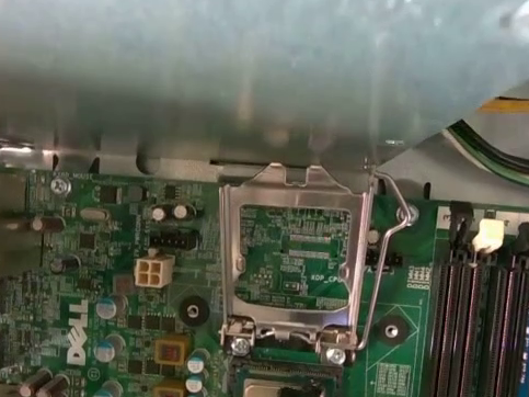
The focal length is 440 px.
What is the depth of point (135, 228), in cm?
16.7
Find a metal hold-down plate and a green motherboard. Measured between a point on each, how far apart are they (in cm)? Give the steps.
Metal hold-down plate: pixel (251, 321), depth ≈ 16.1 cm
Green motherboard: pixel (56, 316), depth ≈ 17.3 cm
Gap in the image plane ≈ 7.9 cm
Depth gap = 17.3 − 16.1 = 1.2 cm
Total distance = √(gap in the image plane² + depth gap²) = √(7.9² + 1.2²) = 8.0 cm
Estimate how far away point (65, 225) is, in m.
0.170
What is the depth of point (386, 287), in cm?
16.0
